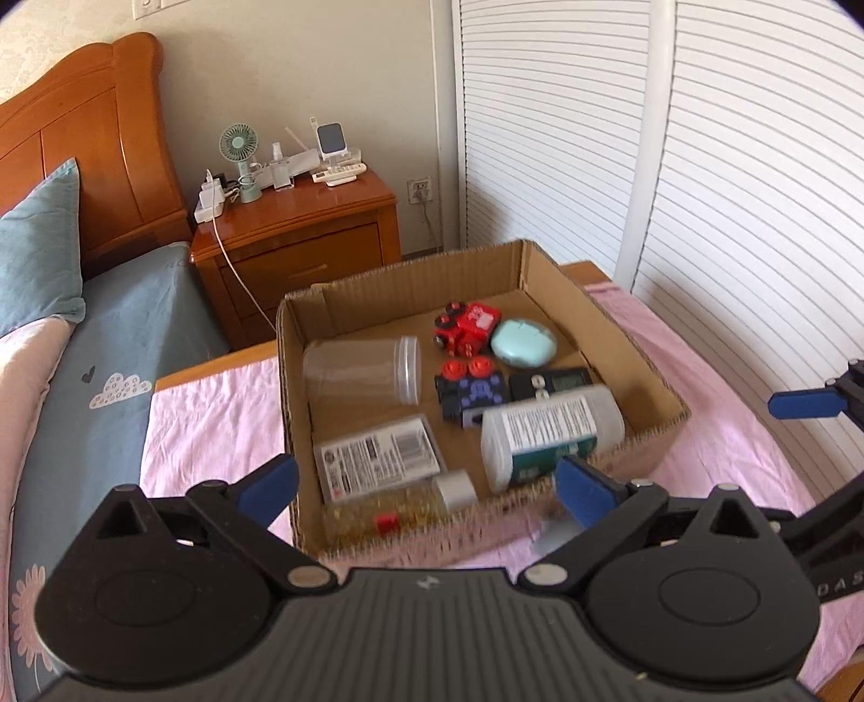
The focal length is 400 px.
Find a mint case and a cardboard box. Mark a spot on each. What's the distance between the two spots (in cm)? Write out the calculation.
Mint case: pixel (524, 341), depth: about 33.5 cm
Cardboard box: pixel (540, 281), depth: about 38.8 cm
Difference across the image: about 7.1 cm
Depth difference = 38.8 - 33.5 = 5.3 cm
Total distance = sqrt(difference across the image^2 + depth difference^2) = sqrt(7.1^2 + 5.3^2) = 8.9 cm
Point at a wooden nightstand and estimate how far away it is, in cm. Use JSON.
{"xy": [303, 238], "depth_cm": 83.1}
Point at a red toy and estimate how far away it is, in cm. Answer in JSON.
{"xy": [467, 327], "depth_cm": 34.8}
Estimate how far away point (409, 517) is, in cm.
21.6
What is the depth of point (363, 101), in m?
1.01
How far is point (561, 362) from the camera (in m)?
0.34
